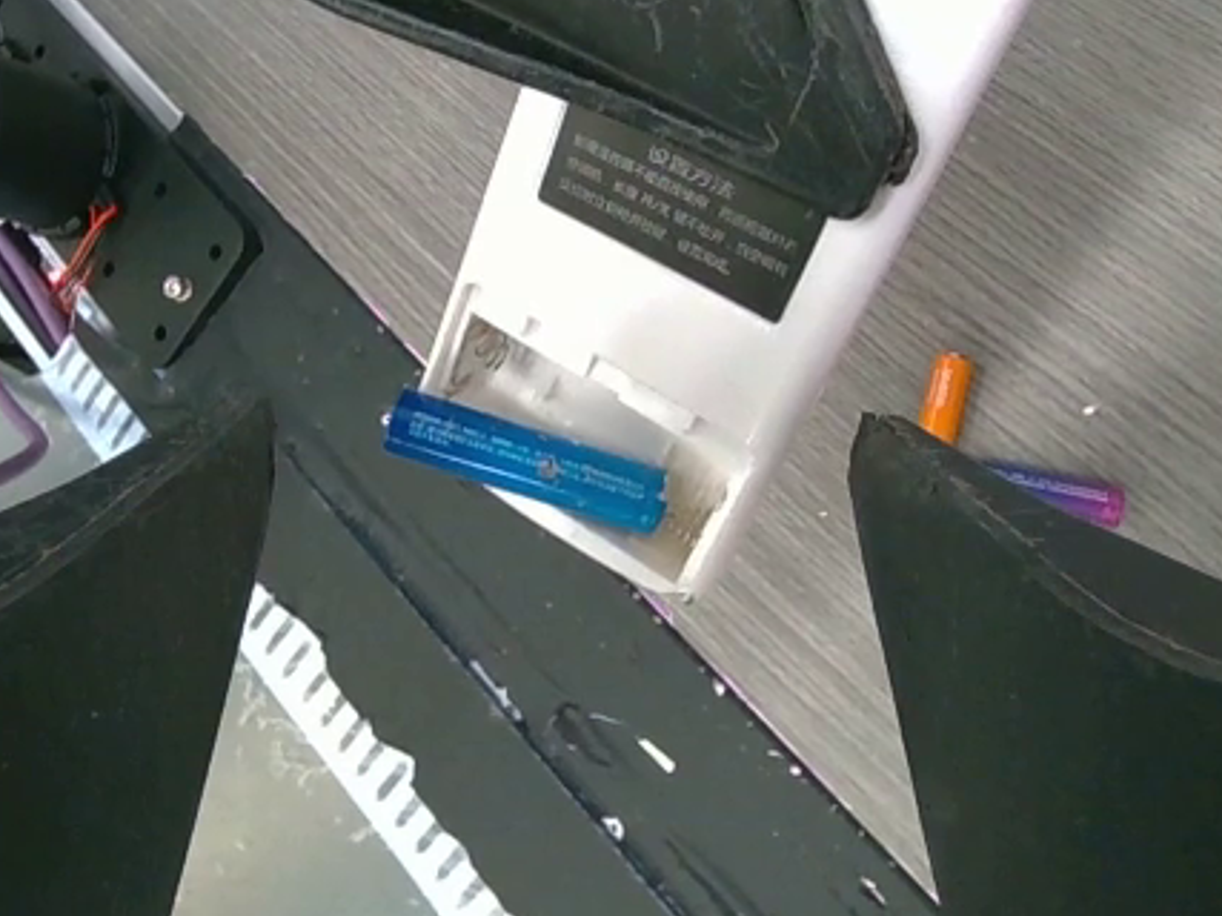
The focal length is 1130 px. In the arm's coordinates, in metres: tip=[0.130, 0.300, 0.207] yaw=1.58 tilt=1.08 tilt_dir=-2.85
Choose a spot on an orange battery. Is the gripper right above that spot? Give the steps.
Orange battery: pixel (954, 382)
Where the gripper would land: (612, 434)
Offset right in the image ≈ 0.022 m
Offset up in the image ≈ 0.017 m
Image right, in the arm's axes = (cos(yaw), sin(yaw)) = (cos(1.58), sin(1.58)) = (-0.009, 1.000)
Image up, in the arm's axes = (-sin(yaw), cos(yaw)) = (-1.000, -0.009)
Move = offset right * image right + offset up * image up = 0.022 * (-0.009, 1.000) + 0.017 * (-1.000, -0.009) = (-0.017, 0.022) m
Target = tip + move = (0.130, 0.300) + (-0.017, 0.022) = (0.113, 0.322) m
Distance to move = sqrt((-0.017)^2 + 0.022^2) = 0.028 m
Lined up (within 0.02 m)? 0.028 >= 0.02, so no
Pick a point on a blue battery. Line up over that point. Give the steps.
Blue battery: pixel (496, 453)
Where the gripper would land: (612, 434)
Offset right in the image ≈ -0.015 m
Offset up in the image ≈ -0.003 m
Image right, in the arm's axes = (cos(yaw), sin(yaw)) = (cos(1.58), sin(1.58)) = (-0.009, 1.000)
Image up, in the arm's axes = (-sin(yaw), cos(yaw)) = (-1.000, -0.009)
Move = offset right * image right + offset up * image up = -0.015 * (-0.009, 1.000) + (-0.003) * (-1.000, -0.009) = (0.003, -0.015) m
Target = tip + move = (0.130, 0.300) + (0.003, -0.015) = (0.133, 0.285) m
Distance to move = sqrt(0.003^2 + (-0.015)^2) = 0.015 m
Lined up before the move (within 0.02 m)? 0.015 < 0.02, so yes
